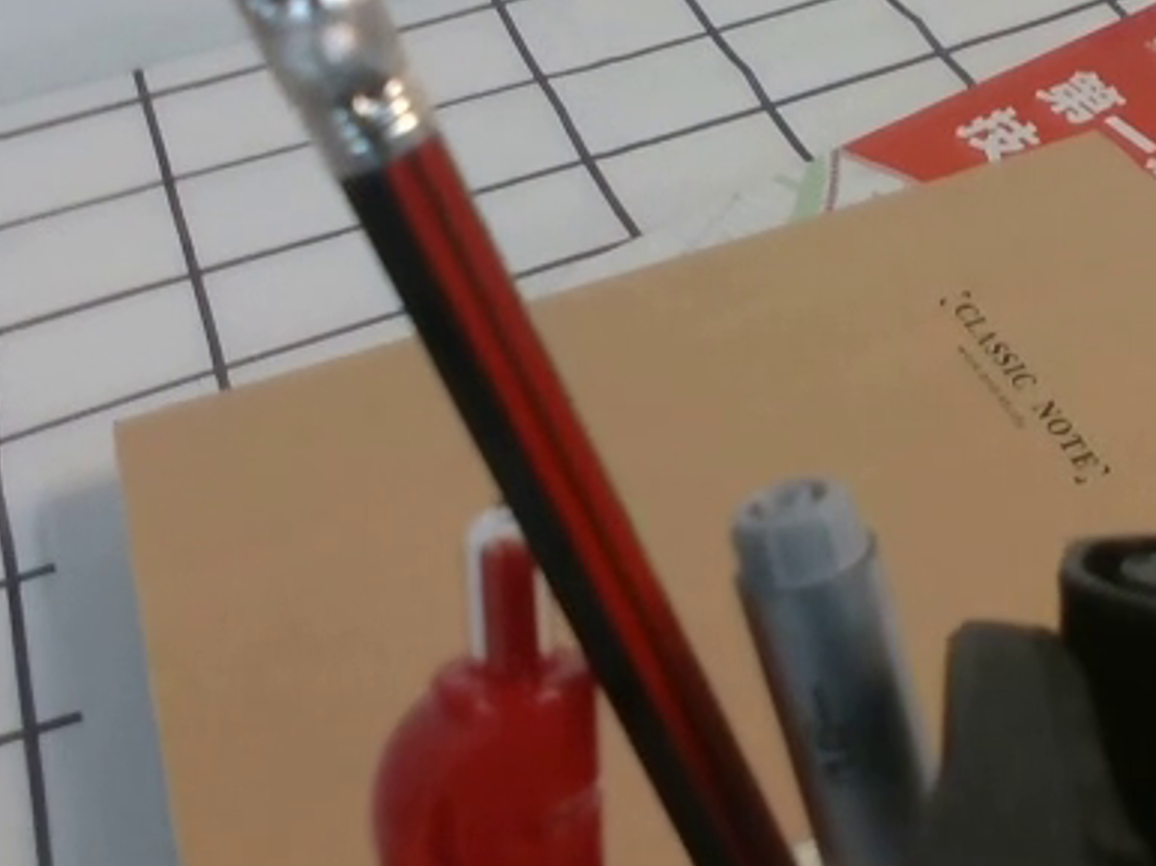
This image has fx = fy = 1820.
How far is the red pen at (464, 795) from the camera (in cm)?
12.8
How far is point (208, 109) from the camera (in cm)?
49.2
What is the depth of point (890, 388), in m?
0.34
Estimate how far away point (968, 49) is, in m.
0.46
